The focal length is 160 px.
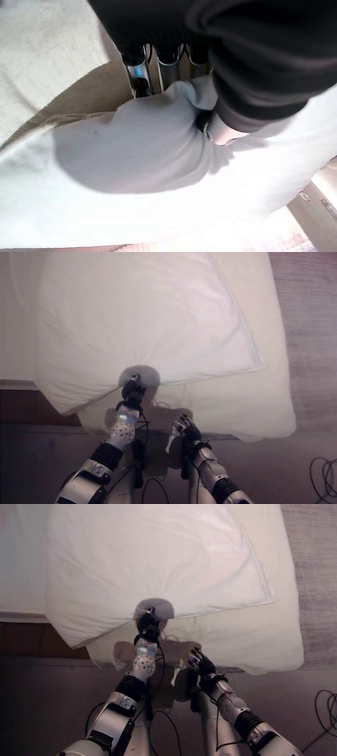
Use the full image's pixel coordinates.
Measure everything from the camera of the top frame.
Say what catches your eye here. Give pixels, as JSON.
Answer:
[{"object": "pillow cloth", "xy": [142, 141]}]

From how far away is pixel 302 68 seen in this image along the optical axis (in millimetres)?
116

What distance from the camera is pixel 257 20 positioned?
0.109 m

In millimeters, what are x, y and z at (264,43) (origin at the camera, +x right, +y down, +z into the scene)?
(63, -63, 112)

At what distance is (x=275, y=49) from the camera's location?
111 mm

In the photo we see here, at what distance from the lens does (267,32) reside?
109 mm

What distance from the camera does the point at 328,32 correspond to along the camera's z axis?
0.322 ft

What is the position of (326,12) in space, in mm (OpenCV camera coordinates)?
(91, -73, 95)

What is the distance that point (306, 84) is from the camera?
13.2 cm

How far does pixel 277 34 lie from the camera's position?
107mm

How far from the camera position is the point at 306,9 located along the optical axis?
9.7 cm

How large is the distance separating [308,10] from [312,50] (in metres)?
0.023

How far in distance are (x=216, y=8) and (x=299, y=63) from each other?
0.070 metres

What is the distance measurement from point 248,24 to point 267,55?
0.025m
